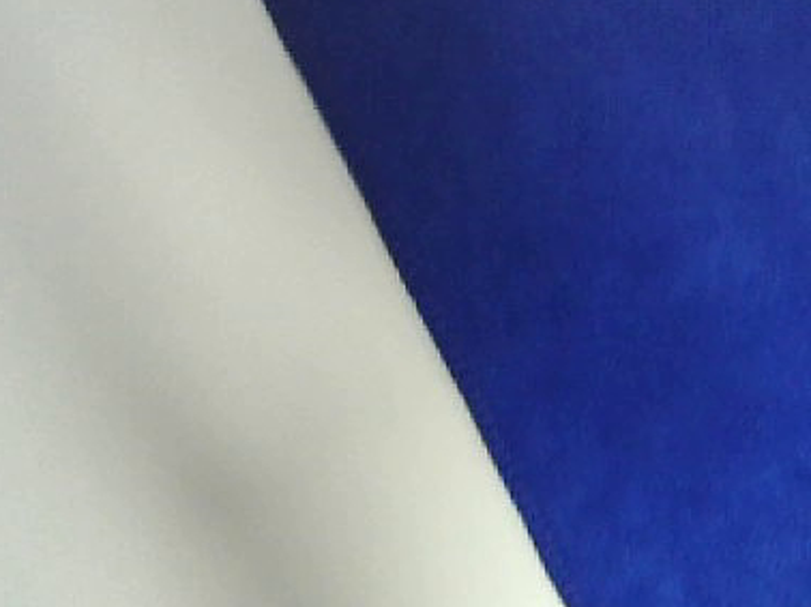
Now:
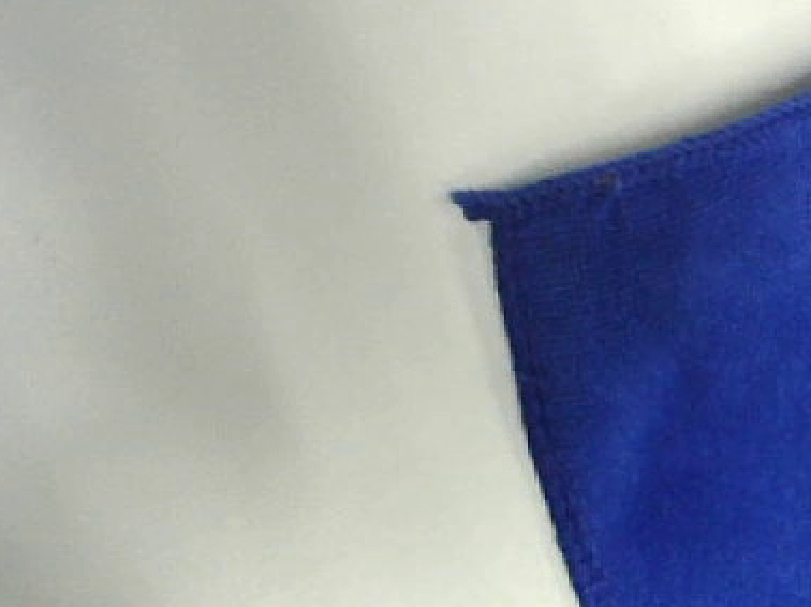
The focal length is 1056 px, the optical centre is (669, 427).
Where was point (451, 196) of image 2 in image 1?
out of view
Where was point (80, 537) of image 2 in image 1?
out of view
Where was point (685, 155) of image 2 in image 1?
out of view
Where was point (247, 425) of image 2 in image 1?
out of view
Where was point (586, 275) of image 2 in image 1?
out of view
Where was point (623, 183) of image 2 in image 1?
out of view
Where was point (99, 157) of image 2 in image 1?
out of view
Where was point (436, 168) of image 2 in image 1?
out of view
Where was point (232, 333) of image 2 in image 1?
out of view
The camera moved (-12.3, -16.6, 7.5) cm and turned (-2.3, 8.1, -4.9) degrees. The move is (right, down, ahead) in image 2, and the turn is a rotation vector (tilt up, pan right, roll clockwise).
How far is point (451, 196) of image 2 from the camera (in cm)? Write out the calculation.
Same point in image 1: out of view, so can't triangulate
Depth ≈ 16.5 cm
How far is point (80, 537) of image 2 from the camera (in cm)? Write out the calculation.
Same point in image 1: out of view, so can't triangulate
Depth ≈ 15.1 cm
